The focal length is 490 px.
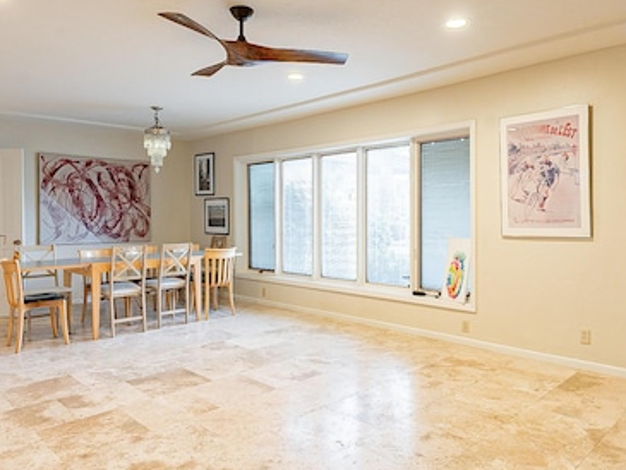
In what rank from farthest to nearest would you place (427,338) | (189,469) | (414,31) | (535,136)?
(427,338) → (535,136) → (414,31) → (189,469)

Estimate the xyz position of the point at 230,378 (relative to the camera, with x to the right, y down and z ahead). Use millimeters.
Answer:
(-618, 1080, 3812)

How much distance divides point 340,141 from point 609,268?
313 cm

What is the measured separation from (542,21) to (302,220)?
3.91m

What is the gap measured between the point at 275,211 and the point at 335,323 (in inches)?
74.5

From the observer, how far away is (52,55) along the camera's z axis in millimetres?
3968

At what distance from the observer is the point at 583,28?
3266mm

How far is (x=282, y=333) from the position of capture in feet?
17.0

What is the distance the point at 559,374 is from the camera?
3.75m

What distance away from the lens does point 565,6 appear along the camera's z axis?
2.94 metres

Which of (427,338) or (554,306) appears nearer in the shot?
(554,306)

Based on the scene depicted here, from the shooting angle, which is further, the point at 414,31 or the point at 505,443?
the point at 414,31

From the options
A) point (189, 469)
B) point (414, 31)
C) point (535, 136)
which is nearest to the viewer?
point (189, 469)

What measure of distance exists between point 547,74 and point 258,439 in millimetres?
3489

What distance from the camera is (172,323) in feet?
18.8

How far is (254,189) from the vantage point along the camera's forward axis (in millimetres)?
7212

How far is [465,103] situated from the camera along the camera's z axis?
14.8 ft

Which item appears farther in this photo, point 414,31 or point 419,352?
point 419,352

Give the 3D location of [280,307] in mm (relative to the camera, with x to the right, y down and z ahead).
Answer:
(-420, 954, 6592)

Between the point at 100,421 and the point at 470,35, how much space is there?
11.5ft

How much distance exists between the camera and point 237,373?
3.93m

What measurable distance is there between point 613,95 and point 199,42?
3091mm

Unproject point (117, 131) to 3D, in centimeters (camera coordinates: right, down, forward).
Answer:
(-286, -153, 729)
